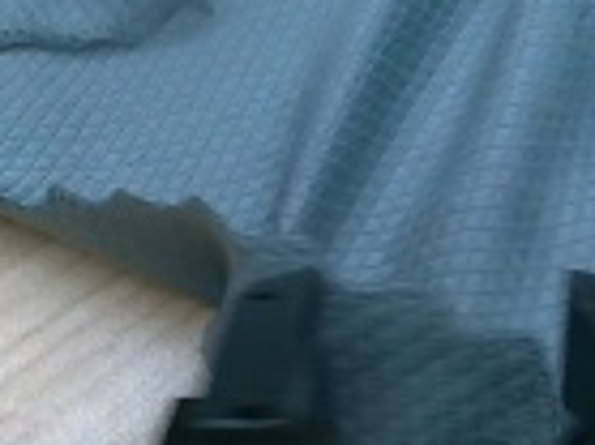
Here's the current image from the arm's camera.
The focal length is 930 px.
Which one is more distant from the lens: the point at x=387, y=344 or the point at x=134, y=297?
The point at x=134, y=297
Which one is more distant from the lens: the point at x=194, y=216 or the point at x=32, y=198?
The point at x=32, y=198
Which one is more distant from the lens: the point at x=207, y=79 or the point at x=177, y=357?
The point at x=207, y=79
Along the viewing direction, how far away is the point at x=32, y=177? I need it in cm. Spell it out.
Sixteen centimetres
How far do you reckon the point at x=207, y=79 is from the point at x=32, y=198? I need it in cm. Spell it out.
Four centimetres
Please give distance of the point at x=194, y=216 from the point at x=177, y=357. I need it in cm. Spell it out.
Three centimetres
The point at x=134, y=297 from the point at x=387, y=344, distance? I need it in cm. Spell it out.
Six centimetres
